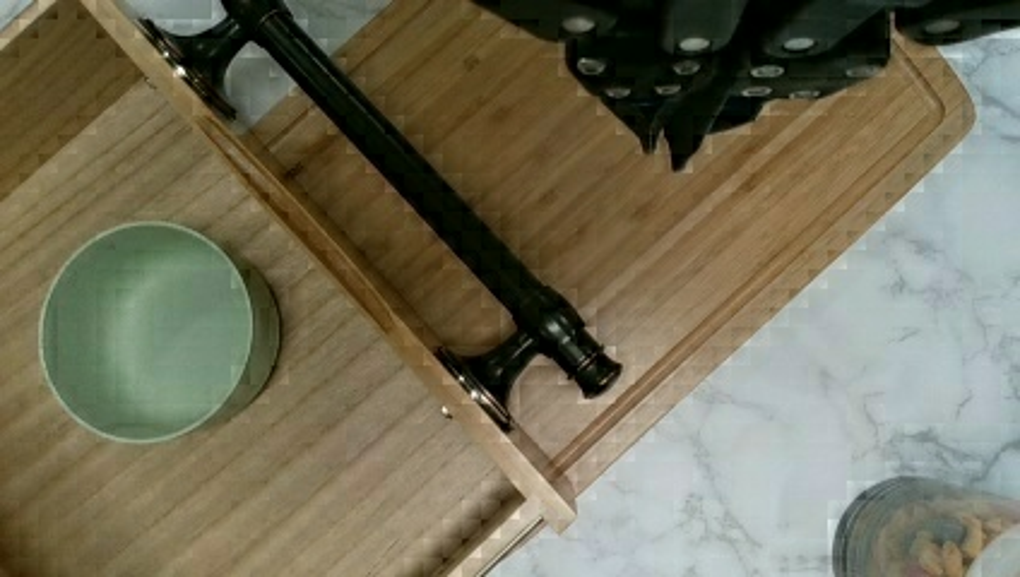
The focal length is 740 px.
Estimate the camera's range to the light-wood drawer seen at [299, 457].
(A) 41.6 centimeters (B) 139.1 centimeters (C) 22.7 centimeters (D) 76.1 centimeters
(A) 41.6 centimeters
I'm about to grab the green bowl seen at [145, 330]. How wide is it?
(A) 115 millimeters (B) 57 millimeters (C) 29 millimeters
(A) 115 millimeters
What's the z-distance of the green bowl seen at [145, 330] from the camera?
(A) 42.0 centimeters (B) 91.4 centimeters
(A) 42.0 centimeters
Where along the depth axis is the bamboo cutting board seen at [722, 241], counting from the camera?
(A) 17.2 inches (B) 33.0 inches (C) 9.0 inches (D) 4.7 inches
(A) 17.2 inches
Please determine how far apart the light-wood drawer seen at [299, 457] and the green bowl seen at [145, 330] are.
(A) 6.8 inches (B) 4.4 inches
(B) 4.4 inches
